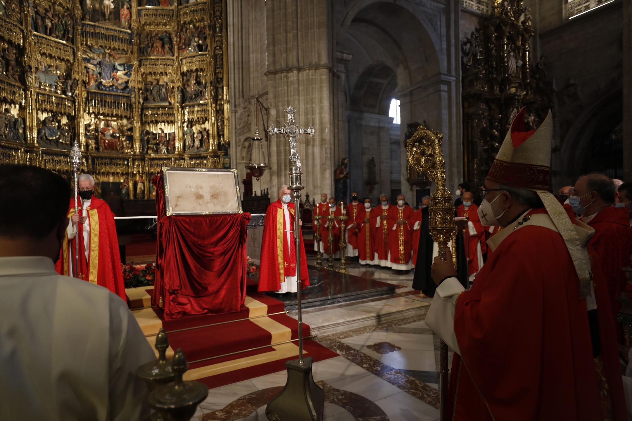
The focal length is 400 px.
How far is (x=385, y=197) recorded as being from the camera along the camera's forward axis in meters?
9.80

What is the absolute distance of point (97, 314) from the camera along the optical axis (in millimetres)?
961

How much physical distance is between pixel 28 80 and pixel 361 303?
14821 millimetres

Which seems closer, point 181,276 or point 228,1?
point 181,276

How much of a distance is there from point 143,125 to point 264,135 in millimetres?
6441

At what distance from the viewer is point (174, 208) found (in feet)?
16.0

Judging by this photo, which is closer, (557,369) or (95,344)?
(95,344)

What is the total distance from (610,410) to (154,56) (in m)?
18.9

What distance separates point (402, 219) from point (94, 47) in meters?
14.8

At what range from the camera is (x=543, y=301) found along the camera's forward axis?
1.58 metres

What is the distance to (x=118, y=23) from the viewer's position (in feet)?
55.7

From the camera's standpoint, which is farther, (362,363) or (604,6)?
(604,6)

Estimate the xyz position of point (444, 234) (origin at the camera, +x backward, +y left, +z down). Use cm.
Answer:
(-256, -83, 15)

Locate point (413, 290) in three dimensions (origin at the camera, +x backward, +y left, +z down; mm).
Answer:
(-7090, -1740, 1422)

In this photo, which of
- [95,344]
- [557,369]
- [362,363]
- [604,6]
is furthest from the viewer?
[604,6]

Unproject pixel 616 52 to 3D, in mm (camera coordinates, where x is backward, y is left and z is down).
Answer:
(-15391, -11611, -6114)

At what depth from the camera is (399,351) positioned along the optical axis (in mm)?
4387

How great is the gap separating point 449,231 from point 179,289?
3413mm

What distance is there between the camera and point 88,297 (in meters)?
0.97

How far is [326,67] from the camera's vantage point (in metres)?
12.1

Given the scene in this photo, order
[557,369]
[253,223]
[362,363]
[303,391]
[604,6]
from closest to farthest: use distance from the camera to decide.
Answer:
[557,369] → [303,391] → [362,363] → [253,223] → [604,6]

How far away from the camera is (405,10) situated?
15016 millimetres

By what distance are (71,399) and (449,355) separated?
4.22 metres
